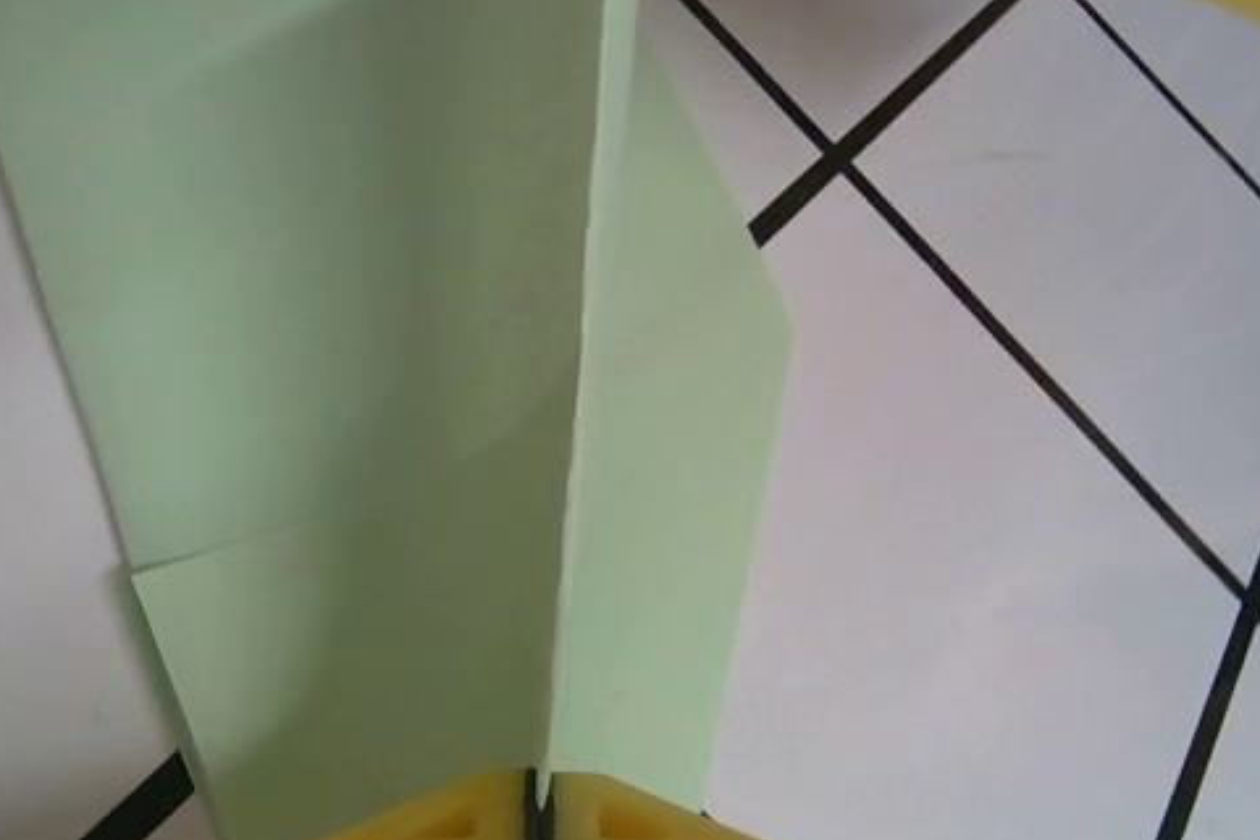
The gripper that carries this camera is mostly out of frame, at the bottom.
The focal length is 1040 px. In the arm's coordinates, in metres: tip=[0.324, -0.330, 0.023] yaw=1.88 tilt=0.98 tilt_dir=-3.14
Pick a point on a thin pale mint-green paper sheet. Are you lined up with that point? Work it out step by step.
Thin pale mint-green paper sheet: pixel (416, 313)
Spot straight below the gripper: (482, 836)
Gap right in the picture ≈ -0.011 m
Gap up in the picture ≈ 0.059 m
Picture right, in the arm's axes = (cos(yaw), sin(yaw)) = (cos(1.88), sin(1.88)) = (-0.304, 0.953)
Picture up, in the arm's axes = (-sin(yaw), cos(yaw)) = (-0.953, -0.304)
Move = gap right * picture right + gap up * picture up = -0.011 * (-0.304, 0.953) + 0.059 * (-0.953, -0.304) = (-0.053, -0.028) m
New position = tip + move = (0.324, -0.330) + (-0.053, -0.028) = (0.271, -0.358) m
Length of the move = sqrt((-0.053)^2 + (-0.028)^2) = 0.060 m
Lined up (within 0.02 m)? 0.060 >= 0.02, so no
